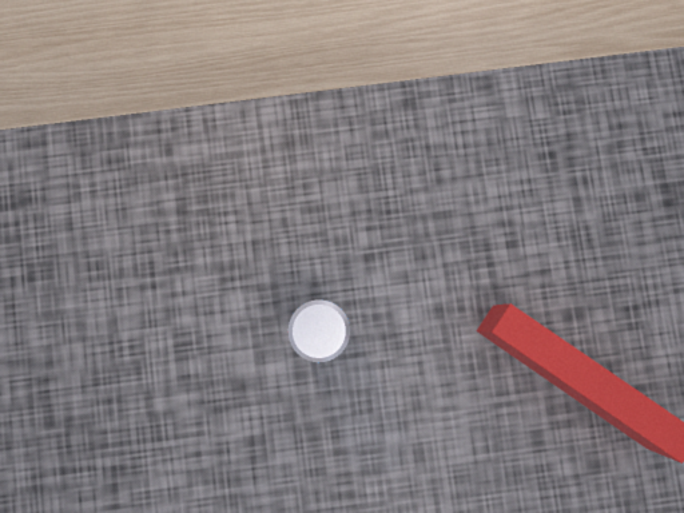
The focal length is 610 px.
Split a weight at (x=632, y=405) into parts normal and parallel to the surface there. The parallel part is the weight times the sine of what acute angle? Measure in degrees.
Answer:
0
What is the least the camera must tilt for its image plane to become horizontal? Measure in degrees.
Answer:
6
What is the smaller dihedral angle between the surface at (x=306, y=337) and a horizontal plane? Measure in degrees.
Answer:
0
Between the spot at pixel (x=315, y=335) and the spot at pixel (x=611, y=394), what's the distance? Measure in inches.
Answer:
11.4
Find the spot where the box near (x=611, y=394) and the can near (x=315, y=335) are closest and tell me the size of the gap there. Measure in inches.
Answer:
5.4
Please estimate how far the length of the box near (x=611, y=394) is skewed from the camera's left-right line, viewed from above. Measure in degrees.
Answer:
35
